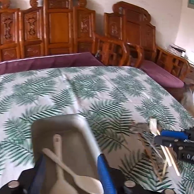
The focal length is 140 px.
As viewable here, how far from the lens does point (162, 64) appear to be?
149.5 cm

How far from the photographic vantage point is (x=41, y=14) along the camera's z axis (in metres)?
1.021

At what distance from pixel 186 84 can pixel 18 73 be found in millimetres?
1739

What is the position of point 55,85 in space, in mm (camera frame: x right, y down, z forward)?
(-152, -44, 502)

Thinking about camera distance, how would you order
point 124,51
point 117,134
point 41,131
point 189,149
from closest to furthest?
point 189,149
point 41,131
point 117,134
point 124,51

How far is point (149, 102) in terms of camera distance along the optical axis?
52.4cm

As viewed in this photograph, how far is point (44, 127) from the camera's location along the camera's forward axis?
0.932ft

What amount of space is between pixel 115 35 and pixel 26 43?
0.869 meters

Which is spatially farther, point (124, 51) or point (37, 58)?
point (37, 58)

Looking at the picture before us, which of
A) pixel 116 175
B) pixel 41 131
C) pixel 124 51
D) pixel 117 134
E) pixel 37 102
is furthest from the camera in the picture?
pixel 124 51

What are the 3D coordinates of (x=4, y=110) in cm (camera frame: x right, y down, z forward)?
(-27.4, 3.2, 34.7)

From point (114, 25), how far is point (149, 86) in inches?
38.33

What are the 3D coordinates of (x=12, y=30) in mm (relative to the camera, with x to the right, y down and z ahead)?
(-694, -634, 963)

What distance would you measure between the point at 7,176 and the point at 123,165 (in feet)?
0.820

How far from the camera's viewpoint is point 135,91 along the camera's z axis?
0.574 m

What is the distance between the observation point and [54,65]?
3.171 ft

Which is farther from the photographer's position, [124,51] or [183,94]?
[183,94]

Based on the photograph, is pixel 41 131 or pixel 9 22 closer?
pixel 41 131

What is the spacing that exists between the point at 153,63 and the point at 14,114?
1532 mm

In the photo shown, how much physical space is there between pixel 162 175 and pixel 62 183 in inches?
9.10

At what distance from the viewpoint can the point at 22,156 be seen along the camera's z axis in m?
0.243

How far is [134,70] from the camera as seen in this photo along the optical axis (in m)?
0.802

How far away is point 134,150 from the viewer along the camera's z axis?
1.033 ft
